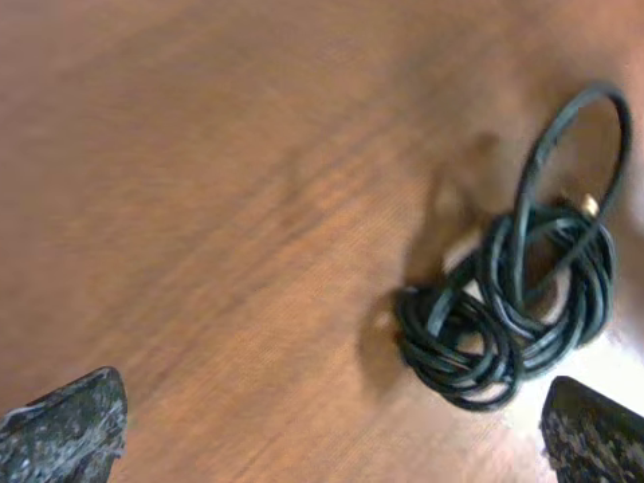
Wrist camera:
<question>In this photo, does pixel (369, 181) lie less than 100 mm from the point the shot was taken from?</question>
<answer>no</answer>
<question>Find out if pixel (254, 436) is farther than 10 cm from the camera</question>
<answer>yes</answer>
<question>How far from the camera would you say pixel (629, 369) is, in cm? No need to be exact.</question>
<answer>It's roughly 27 cm from the lens.</answer>
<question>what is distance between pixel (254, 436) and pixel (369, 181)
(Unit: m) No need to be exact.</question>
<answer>~0.16 m</answer>
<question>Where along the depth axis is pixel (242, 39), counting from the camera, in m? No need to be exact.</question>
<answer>The depth is 0.28 m.</answer>
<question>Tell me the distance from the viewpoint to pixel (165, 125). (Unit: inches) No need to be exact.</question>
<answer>It's 10 in away.</answer>
